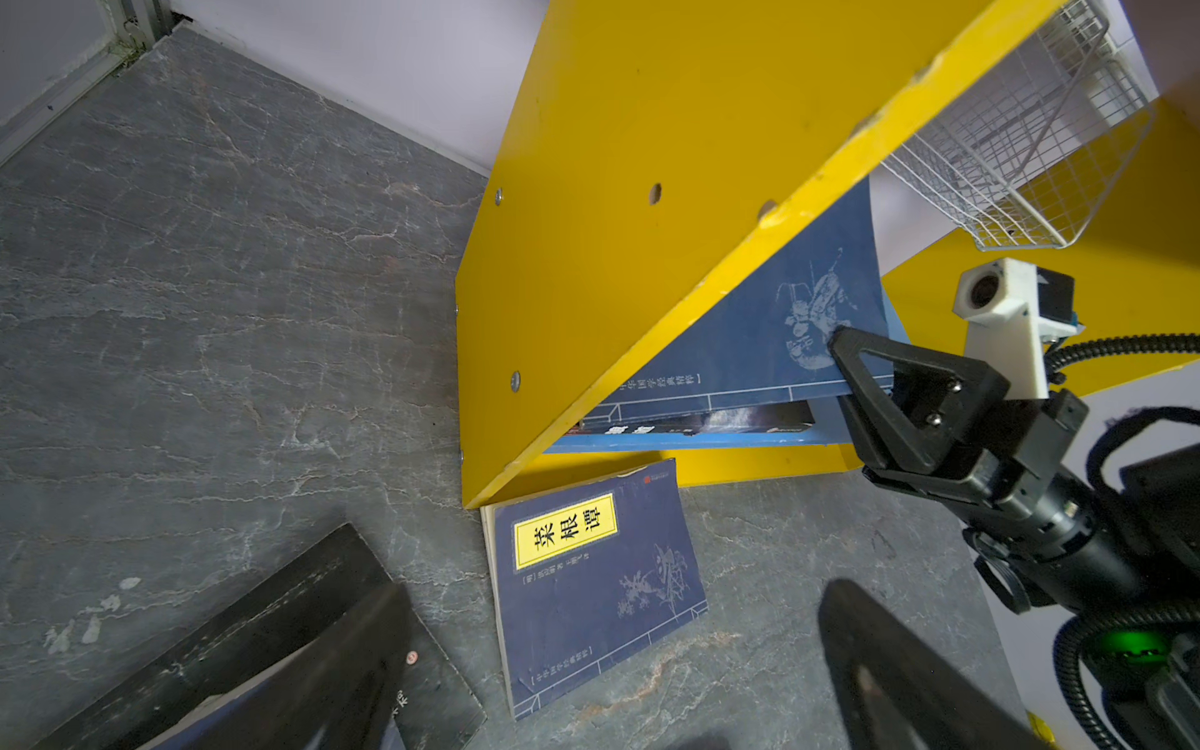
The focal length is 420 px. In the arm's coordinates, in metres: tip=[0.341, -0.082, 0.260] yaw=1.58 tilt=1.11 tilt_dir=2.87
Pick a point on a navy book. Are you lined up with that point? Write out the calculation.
Navy book: pixel (597, 587)
Spot straight below the gripper: (416, 646)
Error right in the picture: about 0.123 m
Error up in the picture: about 0.038 m
Picture right, in the arm's axes = (cos(yaw), sin(yaw)) = (cos(1.58), sin(1.58)) = (-0.009, 1.000)
Picture up, in the arm's axes = (-sin(yaw), cos(yaw)) = (-1.000, -0.009)
Move = error right * picture right + error up * picture up = 0.123 * (-0.009, 1.000) + 0.038 * (-1.000, -0.009) = (-0.039, 0.123) m
New position = tip + move = (0.341, -0.082) + (-0.039, 0.123) = (0.302, 0.041) m
Distance to move = sqrt((-0.039)^2 + 0.123^2) = 0.129 m
Lined up (within 0.02 m)? 0.129 >= 0.02, so no
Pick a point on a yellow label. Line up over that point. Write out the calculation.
Yellow label: pixel (581, 524)
Spot straight below the gripper: (416, 646)
Error right in the picture: about 0.101 m
Error up in the picture: about 0.076 m
Picture right, in the arm's axes = (cos(yaw), sin(yaw)) = (cos(1.58), sin(1.58)) = (-0.009, 1.000)
Picture up, in the arm's axes = (-sin(yaw), cos(yaw)) = (-1.000, -0.009)
Move = error right * picture right + error up * picture up = 0.101 * (-0.009, 1.000) + 0.076 * (-1.000, -0.009) = (-0.077, 0.100) m
New position = tip + move = (0.341, -0.082) + (-0.077, 0.100) = (0.264, 0.018) m
Distance to move = sqrt((-0.077)^2 + 0.100^2) = 0.126 m
Lined up before the move (within 0.02 m)? 0.126 >= 0.02, so no
